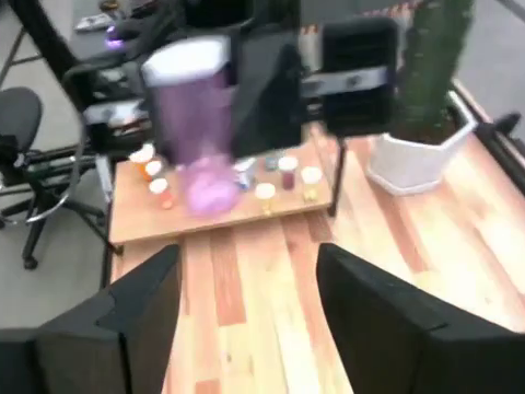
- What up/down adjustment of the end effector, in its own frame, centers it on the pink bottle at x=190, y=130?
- For the arm to point straight at the pink bottle at x=190, y=130, its up/down shift in the gripper's frame is 33 millimetres up.
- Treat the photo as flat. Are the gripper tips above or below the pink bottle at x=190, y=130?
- In the photo, the gripper tips are below the pink bottle at x=190, y=130.
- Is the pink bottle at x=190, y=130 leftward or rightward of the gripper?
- Relative to the end effector, the pink bottle at x=190, y=130 falls on the left.
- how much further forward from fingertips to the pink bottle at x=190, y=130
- The approach-axis offset between the TCP and the pink bottle at x=190, y=130 is 37 millimetres.
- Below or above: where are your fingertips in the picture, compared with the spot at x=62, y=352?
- The fingertips appear above the spot at x=62, y=352 in the picture.
